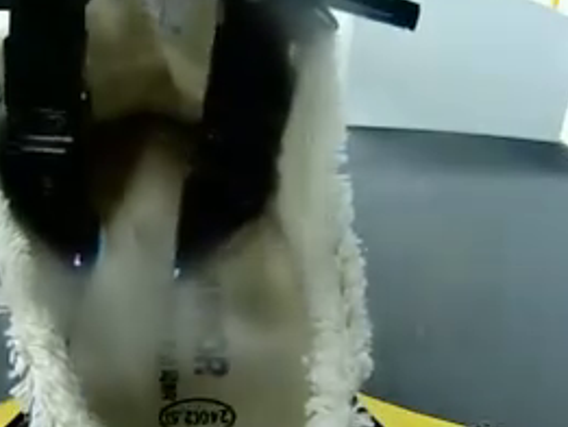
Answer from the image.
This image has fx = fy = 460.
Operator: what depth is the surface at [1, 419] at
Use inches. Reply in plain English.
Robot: In camera coordinates, the surface at [1, 419] has a depth of 3.0 inches.
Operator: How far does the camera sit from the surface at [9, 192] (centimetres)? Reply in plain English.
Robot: Looking through the camera, the surface at [9, 192] is about 11.4 centimetres away.
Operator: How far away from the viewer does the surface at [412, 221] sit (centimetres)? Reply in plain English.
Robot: The camera is separated from the surface at [412, 221] by 24.1 centimetres.
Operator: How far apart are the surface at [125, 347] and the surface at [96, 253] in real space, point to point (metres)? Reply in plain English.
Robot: The segment joining the surface at [125, 347] and the surface at [96, 253] has a length of 0.035 metres.
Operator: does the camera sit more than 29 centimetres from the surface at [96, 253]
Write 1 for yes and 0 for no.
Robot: 0
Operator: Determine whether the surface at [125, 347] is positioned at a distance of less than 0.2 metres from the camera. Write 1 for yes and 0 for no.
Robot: 1
